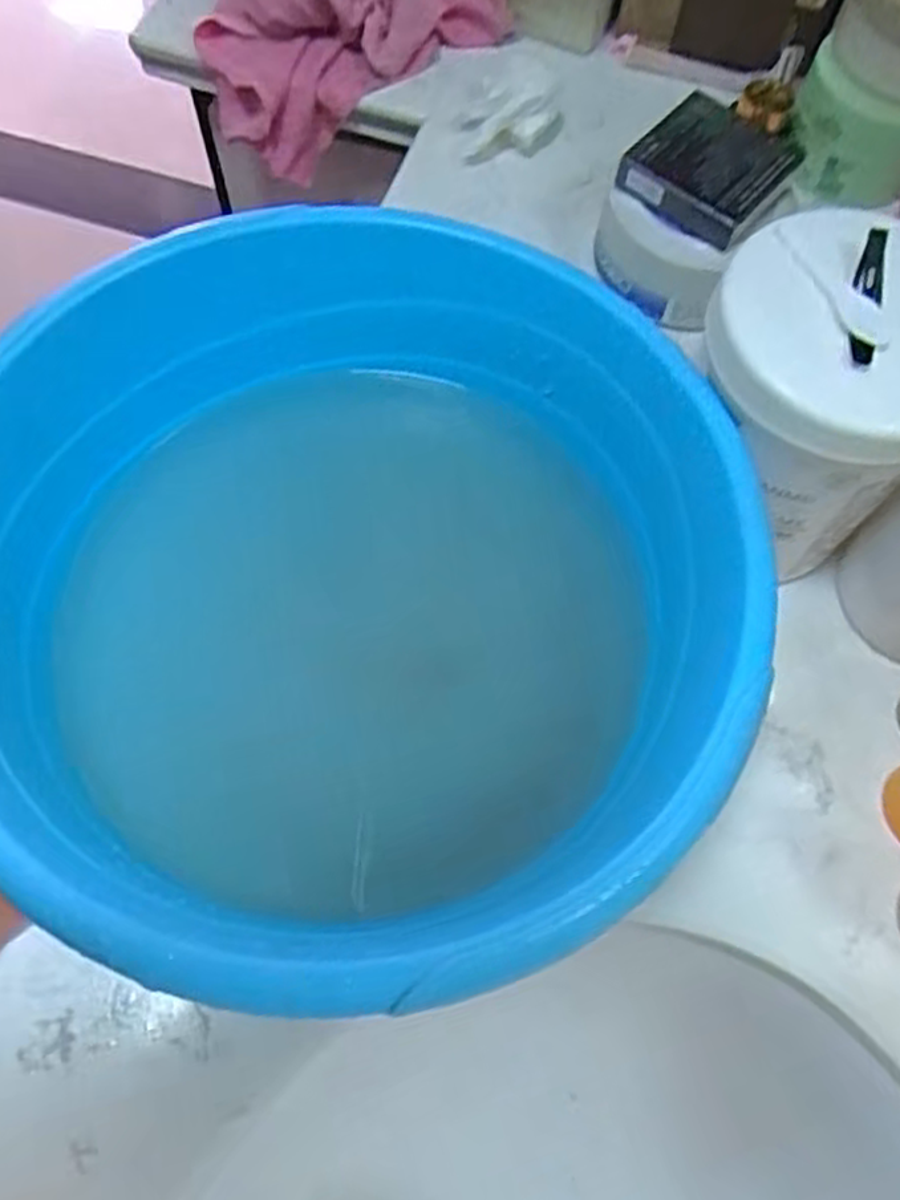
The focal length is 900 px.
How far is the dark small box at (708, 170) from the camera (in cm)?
47.2
